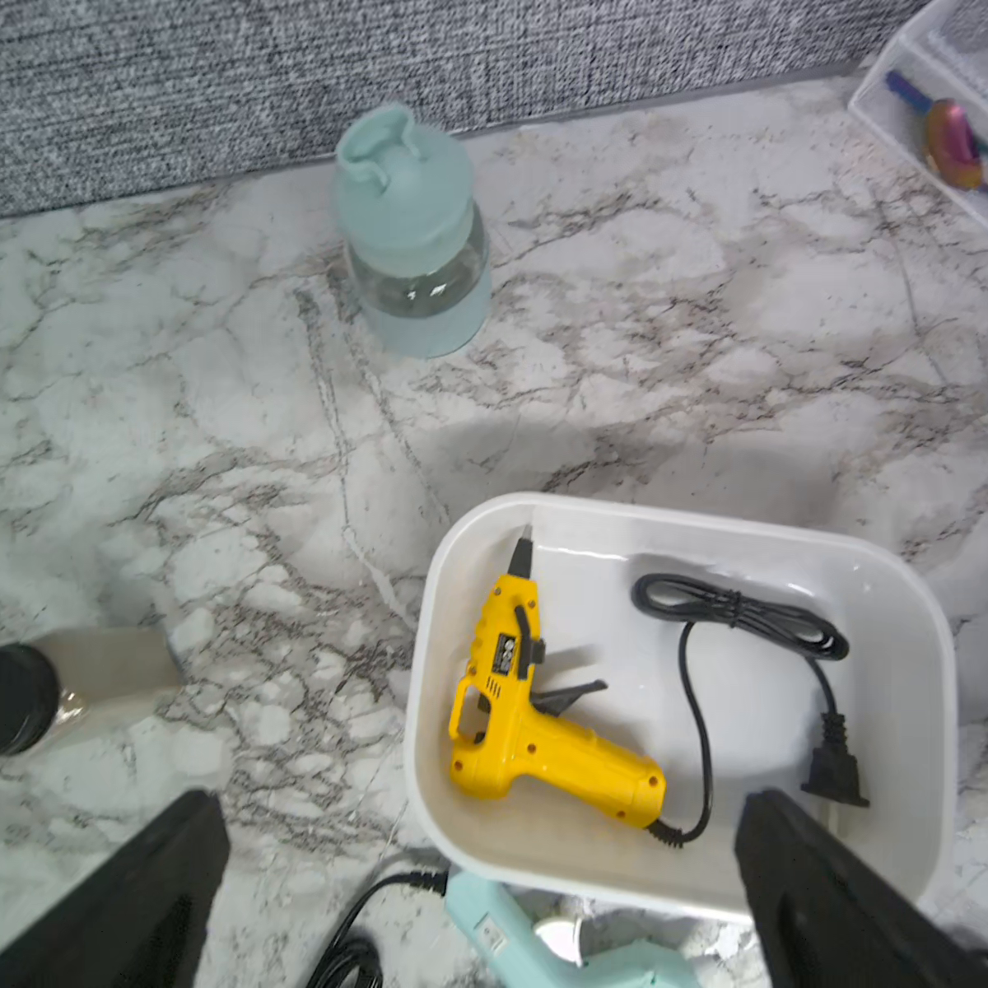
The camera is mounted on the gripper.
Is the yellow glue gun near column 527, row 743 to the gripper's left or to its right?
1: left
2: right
2
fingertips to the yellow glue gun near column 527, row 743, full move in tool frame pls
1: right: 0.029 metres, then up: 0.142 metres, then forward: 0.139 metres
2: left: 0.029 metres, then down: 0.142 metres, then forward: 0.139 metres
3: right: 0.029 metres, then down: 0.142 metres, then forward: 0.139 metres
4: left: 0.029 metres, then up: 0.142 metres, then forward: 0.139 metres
3
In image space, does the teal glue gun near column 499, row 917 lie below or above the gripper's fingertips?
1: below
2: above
1
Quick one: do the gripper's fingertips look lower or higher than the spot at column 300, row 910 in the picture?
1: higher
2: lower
1
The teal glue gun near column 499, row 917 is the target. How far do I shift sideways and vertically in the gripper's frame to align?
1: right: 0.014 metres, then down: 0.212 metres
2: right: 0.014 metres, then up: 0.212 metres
1
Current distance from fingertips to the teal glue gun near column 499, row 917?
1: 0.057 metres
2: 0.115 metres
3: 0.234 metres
3
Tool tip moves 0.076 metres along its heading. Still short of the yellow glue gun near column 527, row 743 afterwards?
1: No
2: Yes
2
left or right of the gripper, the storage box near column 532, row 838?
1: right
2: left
1
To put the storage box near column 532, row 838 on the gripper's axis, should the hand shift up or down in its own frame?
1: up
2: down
2
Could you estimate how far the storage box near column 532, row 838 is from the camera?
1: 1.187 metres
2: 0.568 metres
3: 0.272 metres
3
